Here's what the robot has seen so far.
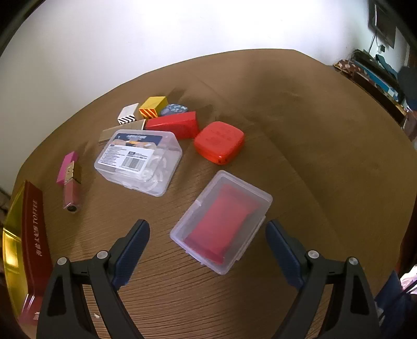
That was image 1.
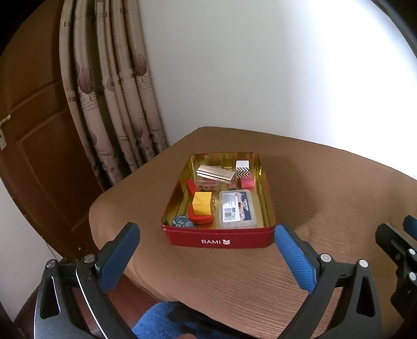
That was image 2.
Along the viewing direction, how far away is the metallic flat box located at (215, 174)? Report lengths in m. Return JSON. {"result_m": 0.370}
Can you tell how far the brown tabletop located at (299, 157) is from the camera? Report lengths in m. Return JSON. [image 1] {"result_m": 0.178}
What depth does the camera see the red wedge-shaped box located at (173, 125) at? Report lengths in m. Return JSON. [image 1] {"result_m": 0.204}
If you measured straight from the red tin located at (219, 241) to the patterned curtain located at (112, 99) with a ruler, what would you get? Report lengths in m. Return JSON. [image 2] {"result_m": 0.794}
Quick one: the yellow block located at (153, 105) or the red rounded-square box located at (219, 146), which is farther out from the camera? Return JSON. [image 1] {"result": "yellow block"}
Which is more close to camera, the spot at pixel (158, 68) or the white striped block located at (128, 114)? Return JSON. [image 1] {"result": "white striped block located at (128, 114)"}
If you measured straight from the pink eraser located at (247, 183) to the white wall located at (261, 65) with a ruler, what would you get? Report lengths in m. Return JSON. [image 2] {"result_m": 0.476}
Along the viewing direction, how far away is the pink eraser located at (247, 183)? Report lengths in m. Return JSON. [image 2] {"result_m": 0.369}
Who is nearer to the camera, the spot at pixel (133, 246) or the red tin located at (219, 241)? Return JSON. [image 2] {"result": "spot at pixel (133, 246)"}
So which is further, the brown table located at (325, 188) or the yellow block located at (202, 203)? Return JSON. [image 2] {"result": "brown table"}
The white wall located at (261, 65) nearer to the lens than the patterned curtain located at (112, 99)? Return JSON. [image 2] {"result": true}
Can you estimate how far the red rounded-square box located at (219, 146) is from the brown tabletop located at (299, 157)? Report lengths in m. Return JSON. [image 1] {"result_m": 0.103}
